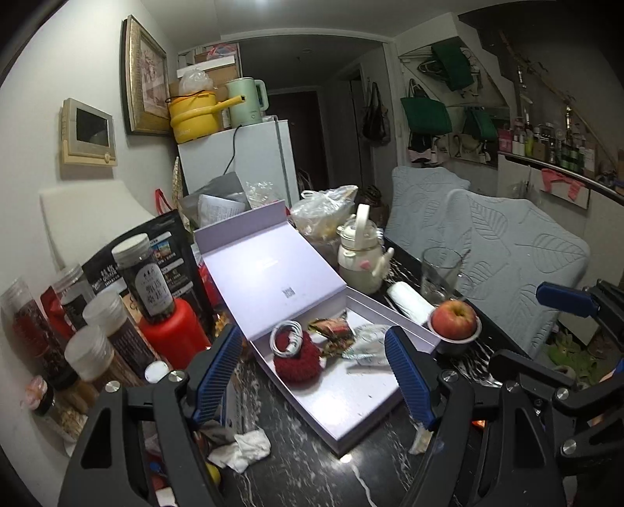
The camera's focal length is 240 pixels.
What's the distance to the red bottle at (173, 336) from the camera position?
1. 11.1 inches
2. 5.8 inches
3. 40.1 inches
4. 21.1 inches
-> 1
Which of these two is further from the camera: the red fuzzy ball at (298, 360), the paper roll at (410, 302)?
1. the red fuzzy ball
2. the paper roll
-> 2
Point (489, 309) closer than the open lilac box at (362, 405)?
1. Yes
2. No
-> 2
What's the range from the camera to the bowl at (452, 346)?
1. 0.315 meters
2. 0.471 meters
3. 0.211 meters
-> 1
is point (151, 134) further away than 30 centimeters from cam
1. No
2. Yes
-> 2
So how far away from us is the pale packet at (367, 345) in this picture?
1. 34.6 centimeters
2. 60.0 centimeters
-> 1
